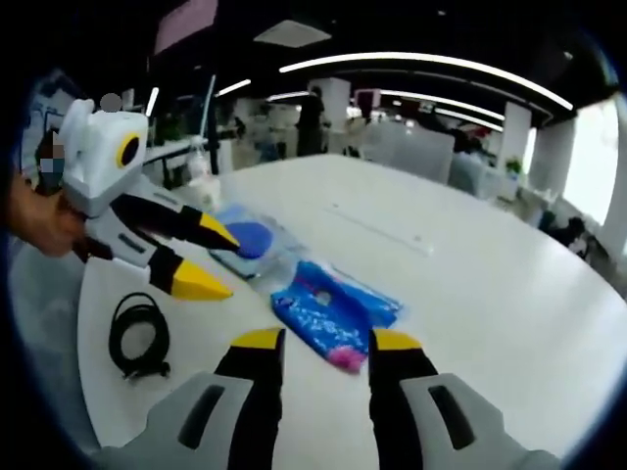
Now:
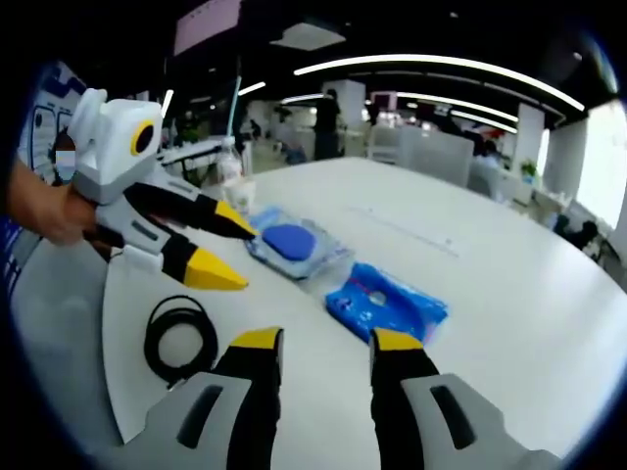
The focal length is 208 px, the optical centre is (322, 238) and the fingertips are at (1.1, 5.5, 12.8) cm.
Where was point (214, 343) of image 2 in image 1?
[166, 337]
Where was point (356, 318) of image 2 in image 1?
[300, 318]
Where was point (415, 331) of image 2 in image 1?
[360, 333]
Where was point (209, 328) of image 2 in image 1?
[162, 322]
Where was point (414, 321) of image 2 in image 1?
[361, 323]
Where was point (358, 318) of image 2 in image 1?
[303, 318]
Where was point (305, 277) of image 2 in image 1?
[253, 275]
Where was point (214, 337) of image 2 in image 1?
[166, 331]
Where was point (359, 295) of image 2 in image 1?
[304, 294]
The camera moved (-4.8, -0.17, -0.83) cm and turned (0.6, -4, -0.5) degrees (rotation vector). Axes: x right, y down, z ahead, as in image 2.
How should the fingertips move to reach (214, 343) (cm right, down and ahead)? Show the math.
Same point in image 1: (166, 337)
Lens distortion: too large to triangulate
Depth by eye ≈ 17.8 cm
Right of the camera ≈ -11.4 cm
Down from the camera ≈ 11.2 cm
From the fingertips = (right, down, depth) − fingertips = (-11.4, 11.2, 17.8) − (1.1, 5.5, 12.8) = (-12.5, 5.7, 5.0) cm
Between the fingers? no
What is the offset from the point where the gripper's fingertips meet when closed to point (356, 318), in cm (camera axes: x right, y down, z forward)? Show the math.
Same point in image 1: (300, 318)
Lens distortion: too large to triangulate
Depth by eye ≈ 21.4 cm
Right of the camera ≈ 3.7 cm
Down from the camera ≈ 8.8 cm
From the fingertips = (right, down, depth) − fingertips = (3.7, 8.8, 21.4) − (1.1, 5.5, 12.8) = (2.6, 3.3, 8.6) cm
Between the fingers? no
